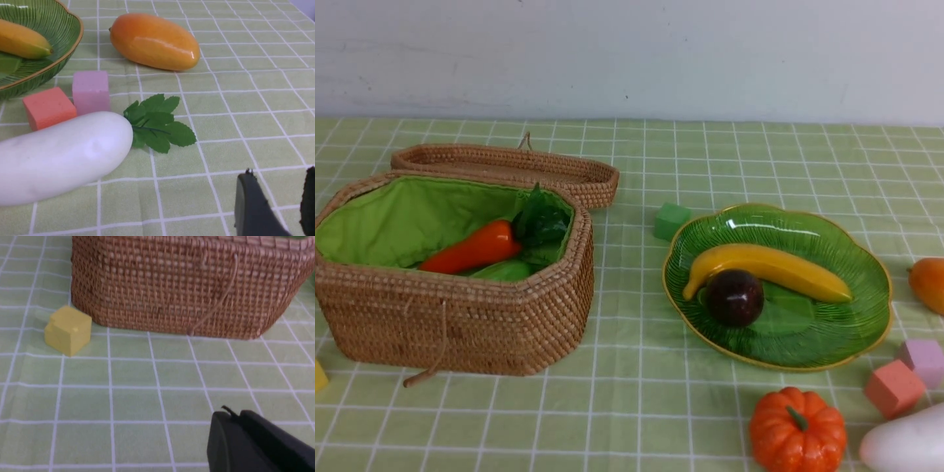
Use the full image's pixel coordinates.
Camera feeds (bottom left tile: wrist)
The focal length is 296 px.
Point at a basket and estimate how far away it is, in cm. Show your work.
Location: (186, 285)
Opposite edges: (71, 288), (299, 288)
Span in the image = 299 - 71 = 228 px
Actual span ≈ 25.7 cm
Depth = focal length × actual span / span in the image = 296 × 25.7 / 228 = 33.4 cm
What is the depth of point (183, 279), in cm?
30.0
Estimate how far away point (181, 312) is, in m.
0.33
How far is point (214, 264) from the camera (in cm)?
28.8
